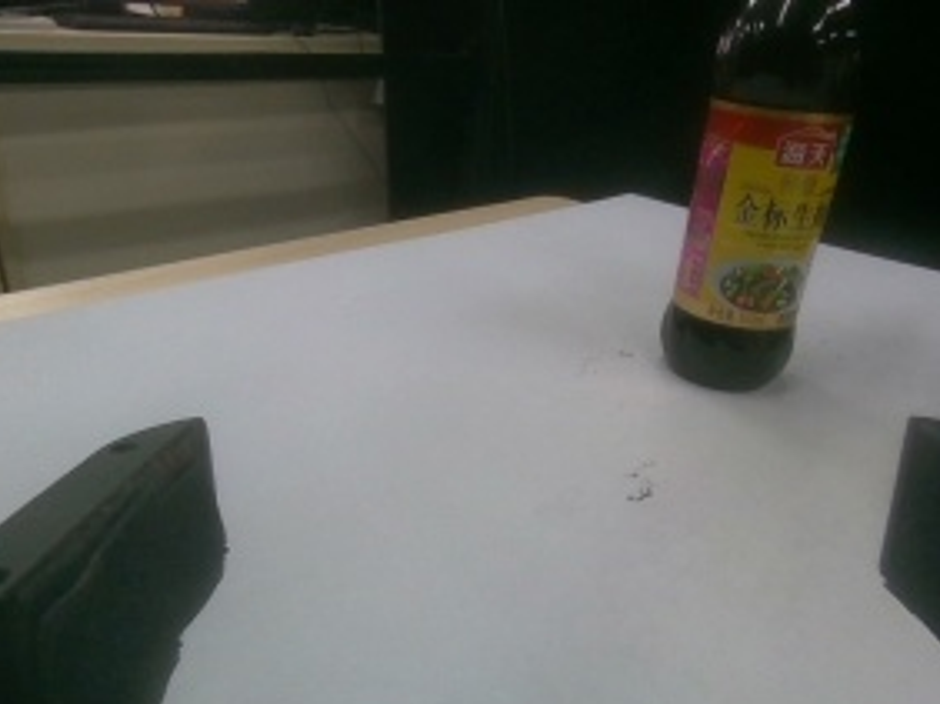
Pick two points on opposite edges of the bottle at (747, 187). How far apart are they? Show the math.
Real span ≈ 5.8 cm
Edges: (698, 178), (829, 203)
Span in the image = √((829 − 698)² + (203 − 178)²) = 133 px
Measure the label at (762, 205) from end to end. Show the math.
Real span ≈ 9.4 cm
Edges: (739, 324), (781, 111)
Span in the image = √((781 − 739)² + (324 − 111)²) = 217 px
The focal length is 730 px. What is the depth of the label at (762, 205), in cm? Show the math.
Depth = focal length × real span / span in the image = 730 × 9.4 / 217 = 31.6 cm
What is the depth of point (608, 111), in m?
1.177
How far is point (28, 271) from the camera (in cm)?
137.7
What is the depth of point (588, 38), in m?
1.177
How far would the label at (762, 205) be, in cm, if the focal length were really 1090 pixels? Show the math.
Depth = focal length × real span / span in the image = 1090 × 9.4 / 217 = 47.2 cm
